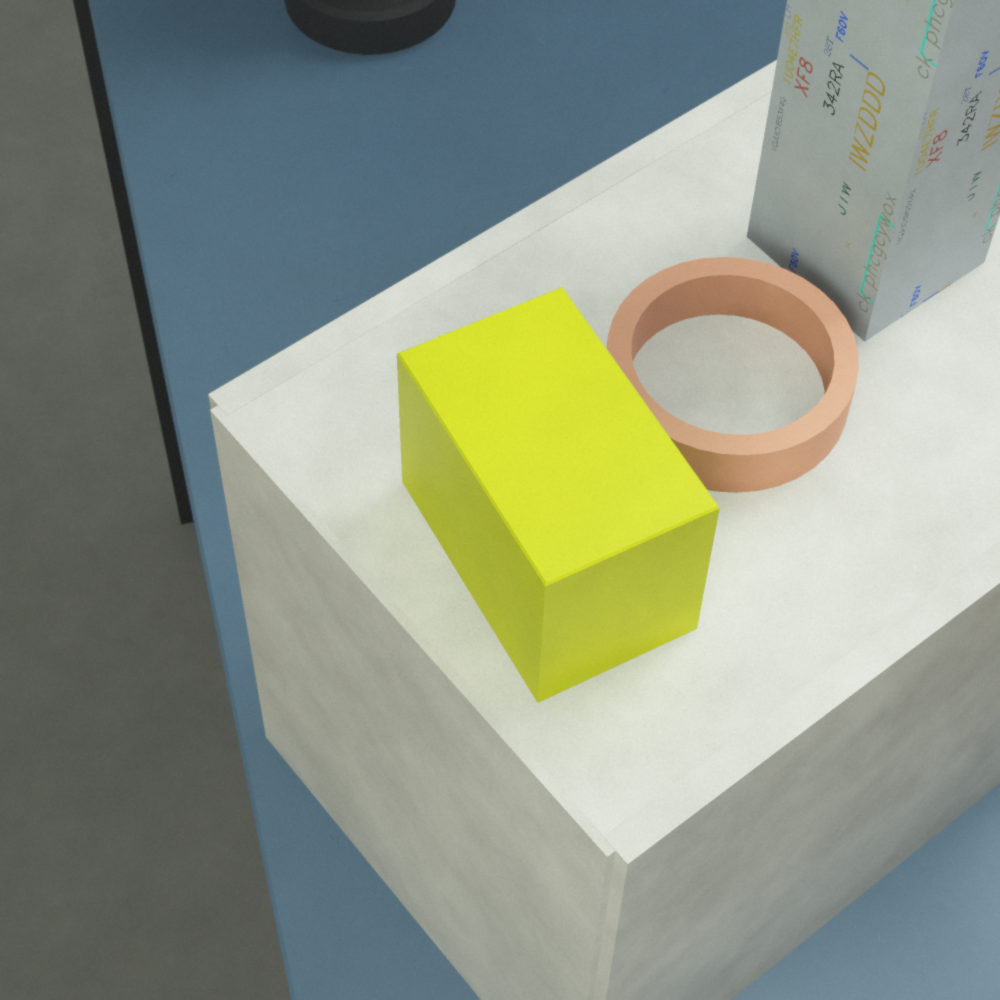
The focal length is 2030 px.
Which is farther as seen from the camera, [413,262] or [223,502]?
[413,262]

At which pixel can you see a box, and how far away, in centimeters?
(553, 492), 65.7 centimeters

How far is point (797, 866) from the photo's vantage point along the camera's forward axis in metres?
0.827

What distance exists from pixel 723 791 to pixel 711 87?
665mm

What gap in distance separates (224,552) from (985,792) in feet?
1.309

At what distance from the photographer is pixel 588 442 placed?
0.668 metres

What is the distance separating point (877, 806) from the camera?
84.7cm

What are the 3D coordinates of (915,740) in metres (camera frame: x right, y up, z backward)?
(0.166, -0.096, -0.812)

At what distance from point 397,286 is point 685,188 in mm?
129

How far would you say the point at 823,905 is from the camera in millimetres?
910

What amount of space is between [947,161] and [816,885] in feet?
1.057

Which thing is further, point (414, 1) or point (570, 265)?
point (414, 1)

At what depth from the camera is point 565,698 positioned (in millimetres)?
703

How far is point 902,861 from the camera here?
0.958 meters

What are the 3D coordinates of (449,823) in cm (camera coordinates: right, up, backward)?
(-2.0, -12.8, -80.5)

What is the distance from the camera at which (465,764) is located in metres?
0.745

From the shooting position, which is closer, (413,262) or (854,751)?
(854,751)

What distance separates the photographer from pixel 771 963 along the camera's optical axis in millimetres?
922
